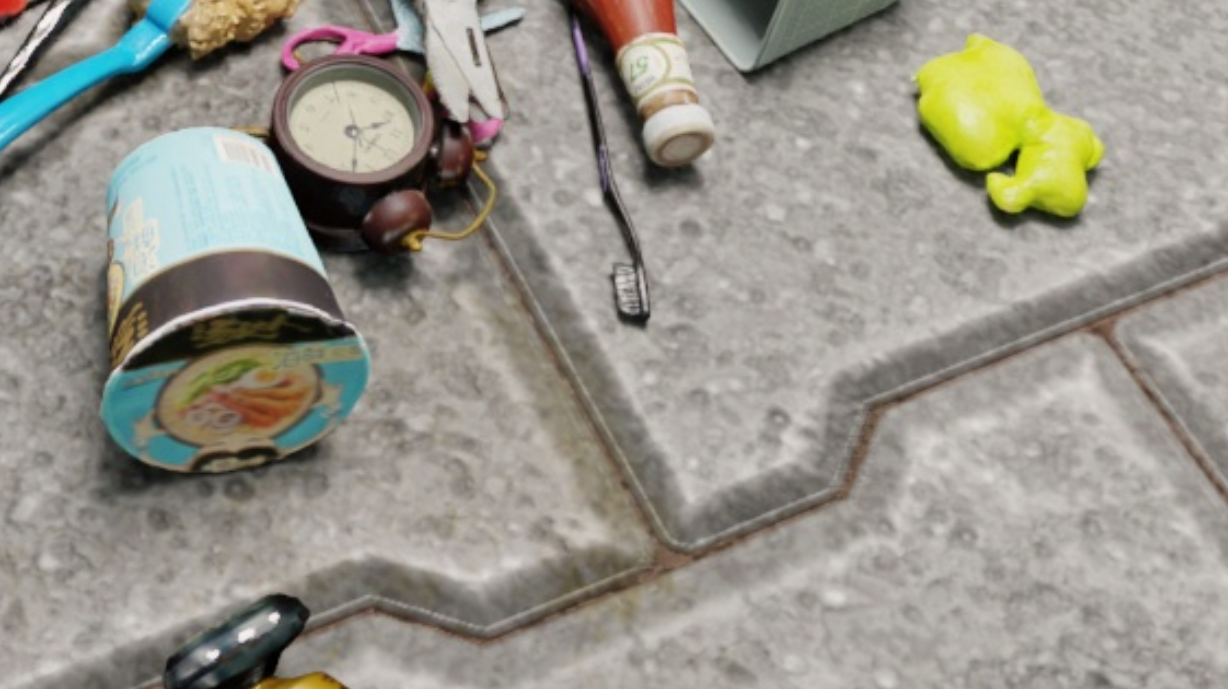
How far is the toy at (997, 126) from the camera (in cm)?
99.9
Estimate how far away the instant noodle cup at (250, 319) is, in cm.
86.2
